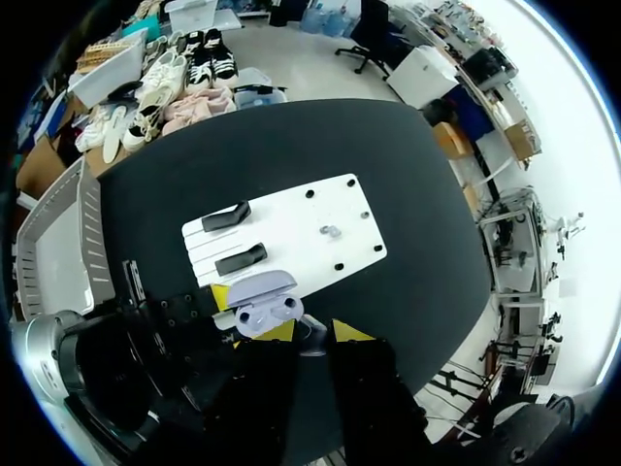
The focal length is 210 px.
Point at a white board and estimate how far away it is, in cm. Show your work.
Position in the image: (285, 220)
Edge pixels: (268, 195), (302, 296)
Size in pixels = √((302 − 268)² + (296 − 195)²) = 107 px
Real size ≈ 15.8 cm
Distance = focal length × real size ÷ size in pixels = 210 × 15.8 ÷ 107 = 31.0 cm
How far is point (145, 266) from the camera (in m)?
0.23
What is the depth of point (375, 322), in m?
0.33
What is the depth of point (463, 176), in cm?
181.9
